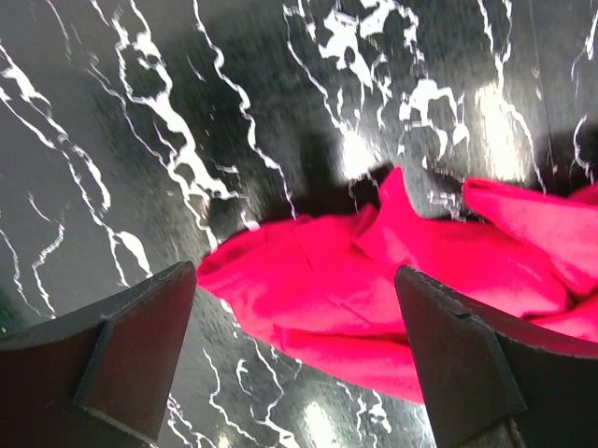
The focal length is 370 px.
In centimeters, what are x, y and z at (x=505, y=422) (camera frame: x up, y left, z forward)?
(-4.0, -4.1, 7.3)

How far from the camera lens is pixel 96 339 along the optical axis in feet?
0.255

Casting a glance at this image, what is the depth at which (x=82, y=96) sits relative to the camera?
185mm

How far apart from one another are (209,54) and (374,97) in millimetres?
88

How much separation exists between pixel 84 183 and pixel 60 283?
64 mm

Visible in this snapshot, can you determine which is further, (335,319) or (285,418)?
(285,418)

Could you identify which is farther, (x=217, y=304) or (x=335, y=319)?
(x=217, y=304)

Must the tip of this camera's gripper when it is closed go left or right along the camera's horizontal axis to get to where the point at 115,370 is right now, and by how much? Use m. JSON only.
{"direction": "left", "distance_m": 0.042}

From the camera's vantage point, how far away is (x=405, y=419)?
0.841 ft

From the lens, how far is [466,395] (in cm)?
8.9

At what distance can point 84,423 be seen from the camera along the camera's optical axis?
0.074 m

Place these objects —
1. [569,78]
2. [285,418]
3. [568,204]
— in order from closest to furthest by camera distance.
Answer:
[568,204] → [569,78] → [285,418]

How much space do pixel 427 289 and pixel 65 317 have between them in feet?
0.337

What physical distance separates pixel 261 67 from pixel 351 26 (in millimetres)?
50

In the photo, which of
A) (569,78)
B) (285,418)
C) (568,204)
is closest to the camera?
(568,204)

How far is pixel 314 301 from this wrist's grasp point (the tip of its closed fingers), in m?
0.039

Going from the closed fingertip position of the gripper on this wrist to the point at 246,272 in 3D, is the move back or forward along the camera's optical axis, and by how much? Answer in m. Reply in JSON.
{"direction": "forward", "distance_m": 0.029}

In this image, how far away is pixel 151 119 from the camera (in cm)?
19.0

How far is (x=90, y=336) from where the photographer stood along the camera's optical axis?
76mm

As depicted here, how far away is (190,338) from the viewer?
0.748 ft

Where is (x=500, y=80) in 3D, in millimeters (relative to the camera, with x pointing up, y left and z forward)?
(79, -108, 194)

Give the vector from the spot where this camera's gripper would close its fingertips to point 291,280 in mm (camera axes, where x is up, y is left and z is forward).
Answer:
(-7, 3, 29)

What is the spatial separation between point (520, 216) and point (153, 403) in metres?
0.176

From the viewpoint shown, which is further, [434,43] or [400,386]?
[400,386]

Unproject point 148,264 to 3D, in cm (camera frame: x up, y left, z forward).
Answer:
(-2.2, 8.9, 21.3)

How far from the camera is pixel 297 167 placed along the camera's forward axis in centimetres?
20.1

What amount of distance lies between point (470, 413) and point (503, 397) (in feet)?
0.057
